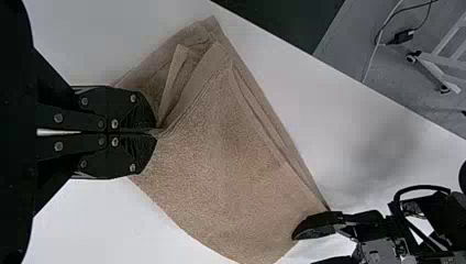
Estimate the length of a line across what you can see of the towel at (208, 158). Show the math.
Real span ~ 18.2 cm
Endpoints: (150, 196), (275, 115)
Span in pixels = sqrt((275 - 150)**2 + (196 - 115)**2) = 149 px
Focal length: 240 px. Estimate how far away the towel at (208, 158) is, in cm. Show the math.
Distance from the camera = focal length * real span / span in pixels = 240 * 18.2 / 149 = 29.3 cm
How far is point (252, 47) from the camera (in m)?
0.26
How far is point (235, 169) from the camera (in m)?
0.31
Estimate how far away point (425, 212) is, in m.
0.37
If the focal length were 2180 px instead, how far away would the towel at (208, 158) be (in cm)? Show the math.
Distance from the camera = focal length * real span / span in pixels = 2180 * 18.2 / 149 = 266.3 cm
